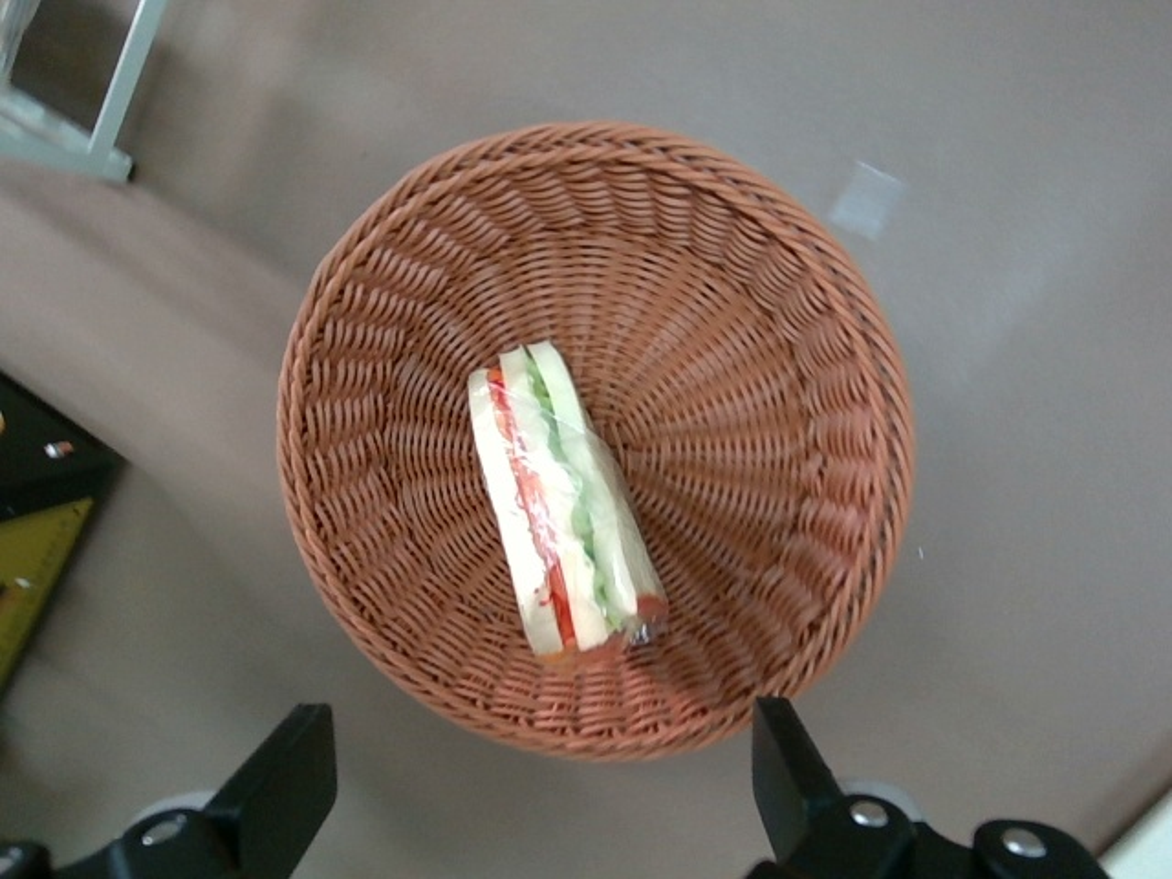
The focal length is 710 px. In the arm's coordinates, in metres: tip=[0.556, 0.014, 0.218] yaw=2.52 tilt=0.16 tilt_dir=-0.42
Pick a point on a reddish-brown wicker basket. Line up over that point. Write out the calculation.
Reddish-brown wicker basket: at (722, 337)
Spot straight below the gripper: (607, 518)
Offset right in the picture: about 0.047 m
Offset up in the picture: about 0.068 m
Picture right, in the arm's axes = (cos(yaw), sin(yaw)) = (cos(2.52), sin(2.52)) = (-0.813, 0.582)
Picture up, in the arm's axes = (-sin(yaw), cos(yaw)) = (-0.582, -0.813)
Move = offset right * picture right + offset up * picture up = 0.047 * (-0.813, 0.582) + 0.068 * (-0.582, -0.813) = (-0.078, -0.028) m
Goal = tip + move = (0.556, 0.014) + (-0.078, -0.028) = (0.478, -0.014) m
Distance to move = sqrt((-0.078)^2 + (-0.028)^2) = 0.083 m
Lined up to begin with (within 0.02 m)? 0.083 >= 0.02, so no
